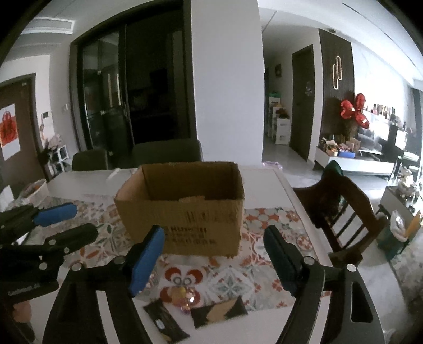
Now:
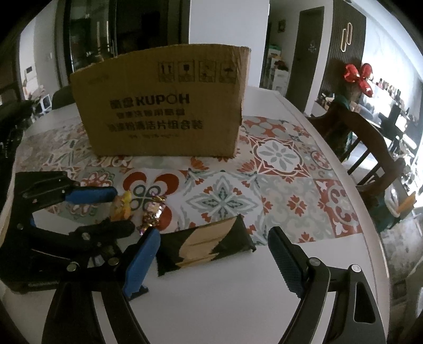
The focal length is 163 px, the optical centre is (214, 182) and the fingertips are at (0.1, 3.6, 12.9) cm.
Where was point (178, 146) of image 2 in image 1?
[200, 250]
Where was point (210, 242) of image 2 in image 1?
[222, 312]
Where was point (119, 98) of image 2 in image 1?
[158, 225]
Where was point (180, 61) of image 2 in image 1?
[199, 211]
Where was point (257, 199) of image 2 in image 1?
[251, 284]
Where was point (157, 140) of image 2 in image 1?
[185, 247]
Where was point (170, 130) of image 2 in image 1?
[195, 244]
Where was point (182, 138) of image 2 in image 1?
[202, 247]
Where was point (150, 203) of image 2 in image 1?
[187, 293]
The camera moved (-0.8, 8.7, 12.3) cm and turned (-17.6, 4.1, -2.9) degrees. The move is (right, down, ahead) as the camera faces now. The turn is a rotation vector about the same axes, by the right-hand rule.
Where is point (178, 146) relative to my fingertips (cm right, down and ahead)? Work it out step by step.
Match in image 1: (200, 250)
Lens distortion: too large to triangulate
Depth by eye ≈ 21.3 cm
Right of the camera ≈ -4.7 cm
Down from the camera ≈ -4.9 cm
From the fingertips = (right, down, depth) - fingertips = (-4.7, -4.9, 21.3) - (0.1, 3.6, 12.9) = (-4.8, -8.5, 8.4) cm
Is that point where the fingertips would close? no
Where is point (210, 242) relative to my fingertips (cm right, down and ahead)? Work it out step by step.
Match in image 1: (222, 312)
Lens distortion: too large to triangulate
Depth by eye ≈ 13.4 cm
Right of the camera ≈ -0.3 cm
Down from the camera ≈ 5.2 cm
From the fingertips = (right, down, depth) - fingertips = (-0.3, 5.2, 13.4) - (0.1, 3.6, 12.9) = (-0.4, 1.6, 0.5) cm
Is that point where the fingertips would close? maybe
